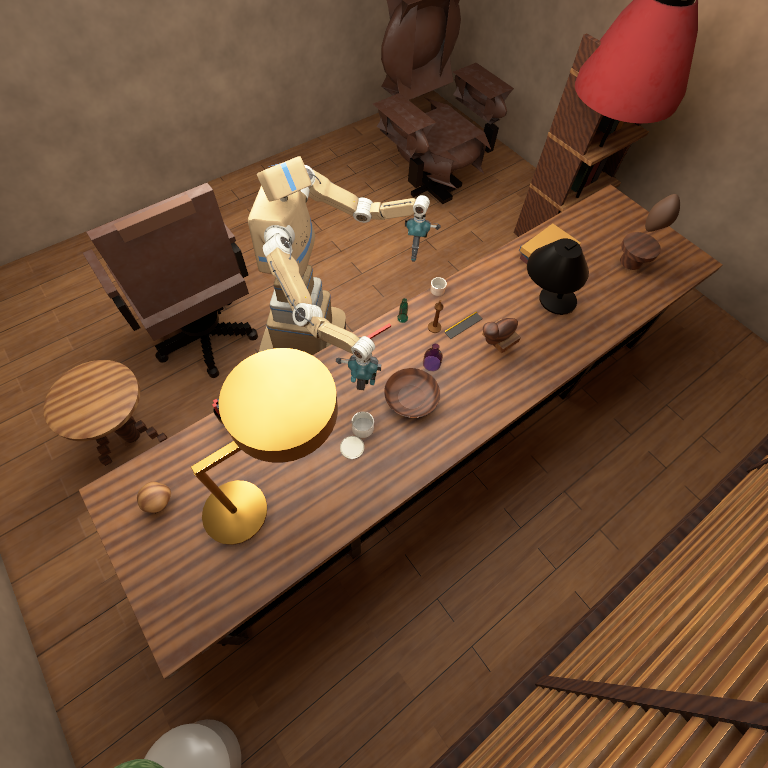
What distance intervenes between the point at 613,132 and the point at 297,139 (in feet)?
8.679

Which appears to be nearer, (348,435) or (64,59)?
(348,435)

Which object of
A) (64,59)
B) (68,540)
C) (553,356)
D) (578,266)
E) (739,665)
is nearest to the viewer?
(739,665)

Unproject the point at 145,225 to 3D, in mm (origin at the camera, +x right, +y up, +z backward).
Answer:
(-1046, 695, -2101)

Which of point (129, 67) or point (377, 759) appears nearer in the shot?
point (377, 759)

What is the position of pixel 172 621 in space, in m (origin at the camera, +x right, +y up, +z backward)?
(-0.782, -0.878, -1.770)

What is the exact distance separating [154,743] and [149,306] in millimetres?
1974

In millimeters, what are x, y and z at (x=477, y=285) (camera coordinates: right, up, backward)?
(511, 538, -2617)

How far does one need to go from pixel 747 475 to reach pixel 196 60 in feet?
13.581

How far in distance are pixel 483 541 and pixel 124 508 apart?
1837mm

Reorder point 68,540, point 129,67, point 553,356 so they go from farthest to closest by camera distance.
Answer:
1. point 129,67
2. point 68,540
3. point 553,356

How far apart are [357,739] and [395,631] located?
48.9 centimetres

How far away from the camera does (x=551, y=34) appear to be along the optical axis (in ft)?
11.832

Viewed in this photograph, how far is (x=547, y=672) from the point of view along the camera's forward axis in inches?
65.81

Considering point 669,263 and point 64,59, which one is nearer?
point 669,263

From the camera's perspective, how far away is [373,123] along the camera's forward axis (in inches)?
181.14

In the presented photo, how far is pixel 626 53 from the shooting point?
8.198 ft

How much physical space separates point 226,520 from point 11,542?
5.320ft

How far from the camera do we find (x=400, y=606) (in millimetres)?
2541

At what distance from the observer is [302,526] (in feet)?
6.412

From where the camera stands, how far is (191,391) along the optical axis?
3.123m

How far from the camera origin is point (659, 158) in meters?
3.431

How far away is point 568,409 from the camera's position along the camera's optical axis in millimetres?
3155
